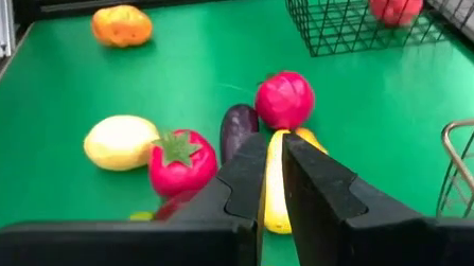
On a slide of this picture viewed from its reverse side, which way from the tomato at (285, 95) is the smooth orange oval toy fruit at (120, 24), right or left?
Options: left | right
right
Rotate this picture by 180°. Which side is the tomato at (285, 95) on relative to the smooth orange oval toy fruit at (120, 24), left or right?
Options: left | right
left
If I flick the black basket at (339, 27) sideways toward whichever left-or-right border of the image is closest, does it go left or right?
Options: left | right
right
